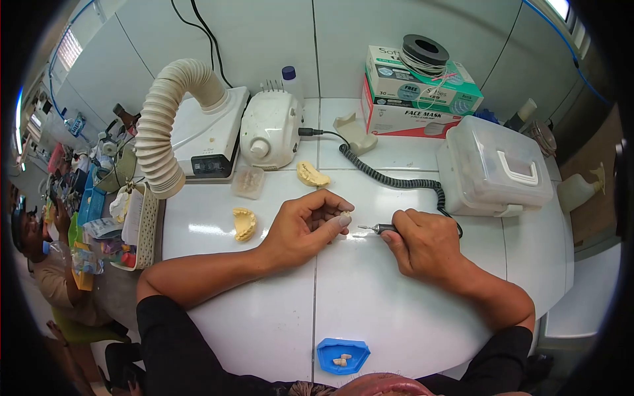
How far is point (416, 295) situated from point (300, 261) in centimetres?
19.4

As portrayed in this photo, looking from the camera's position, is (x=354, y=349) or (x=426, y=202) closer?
(x=354, y=349)

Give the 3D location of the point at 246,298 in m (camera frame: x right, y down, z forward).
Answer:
(-0.119, 0.175, 0.283)

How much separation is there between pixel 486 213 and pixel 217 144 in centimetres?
50.1

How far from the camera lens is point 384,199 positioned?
1.134 ft

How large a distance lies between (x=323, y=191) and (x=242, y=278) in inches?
6.84

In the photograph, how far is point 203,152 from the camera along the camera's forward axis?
320 mm

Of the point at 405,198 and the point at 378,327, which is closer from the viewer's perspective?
the point at 378,327

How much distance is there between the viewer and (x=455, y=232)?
0.811 ft

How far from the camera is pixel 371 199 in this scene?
0.348 meters

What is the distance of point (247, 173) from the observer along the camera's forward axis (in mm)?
355

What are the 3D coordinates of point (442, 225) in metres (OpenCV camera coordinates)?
(0.174, 0.048, 0.247)

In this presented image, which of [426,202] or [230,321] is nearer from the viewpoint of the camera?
[230,321]

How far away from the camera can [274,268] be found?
0.256 m

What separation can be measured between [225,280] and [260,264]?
65 millimetres

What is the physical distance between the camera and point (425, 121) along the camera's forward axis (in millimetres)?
335

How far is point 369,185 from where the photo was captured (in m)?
0.349

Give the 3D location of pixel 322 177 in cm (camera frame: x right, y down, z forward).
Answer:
(0.6, -2.5, 34.3)

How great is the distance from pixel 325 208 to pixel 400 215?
4.40 inches

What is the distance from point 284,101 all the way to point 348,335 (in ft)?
1.358

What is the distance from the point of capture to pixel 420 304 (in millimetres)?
259
